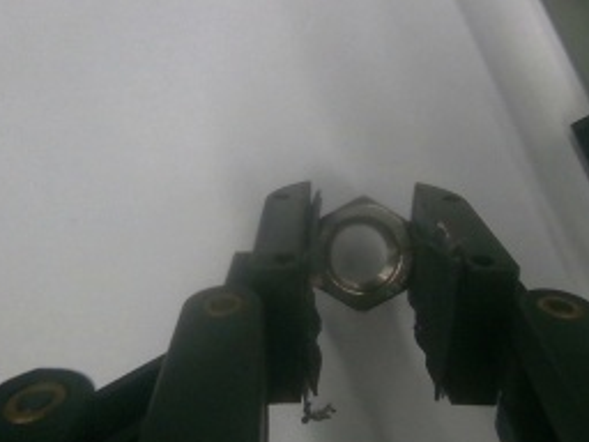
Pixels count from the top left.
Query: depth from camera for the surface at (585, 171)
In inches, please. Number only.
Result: 4.9
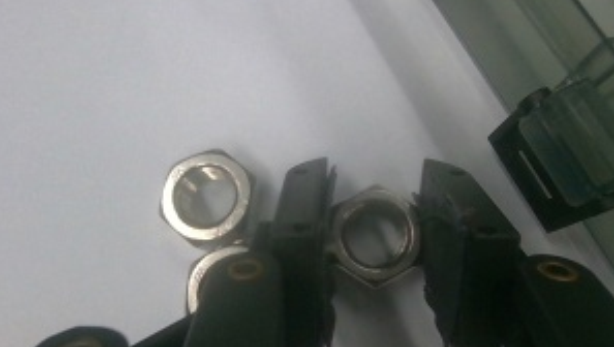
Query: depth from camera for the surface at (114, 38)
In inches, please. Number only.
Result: 5.2
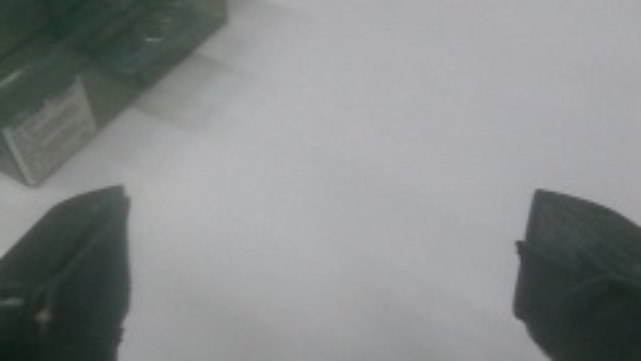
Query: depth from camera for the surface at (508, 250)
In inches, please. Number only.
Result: 7.8
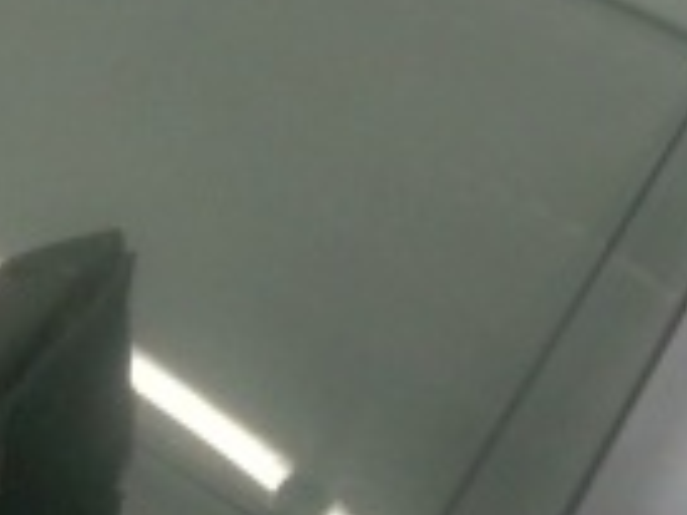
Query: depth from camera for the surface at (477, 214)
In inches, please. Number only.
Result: 6.9
